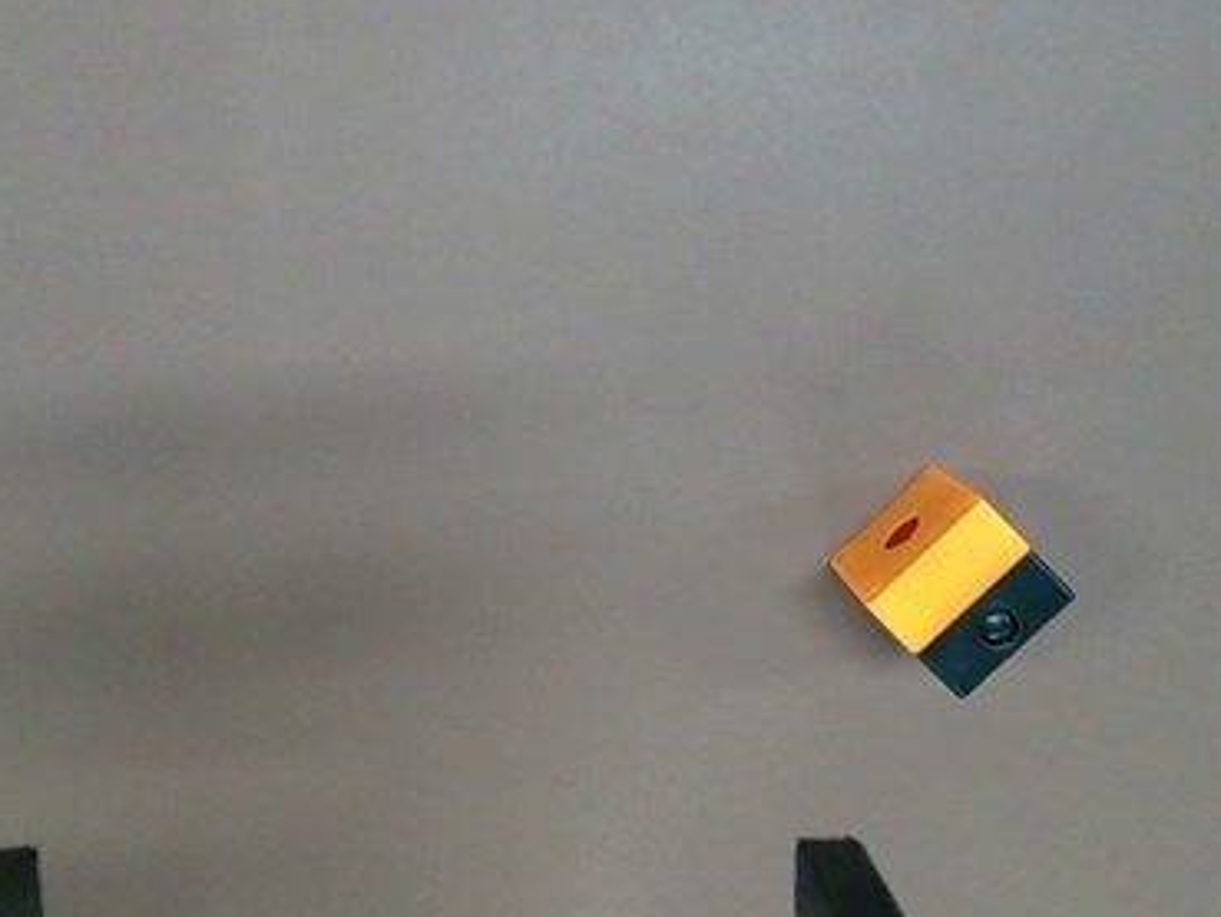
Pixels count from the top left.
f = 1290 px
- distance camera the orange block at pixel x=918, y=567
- Roughly 0.570m
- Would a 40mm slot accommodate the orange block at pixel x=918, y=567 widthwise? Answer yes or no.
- No
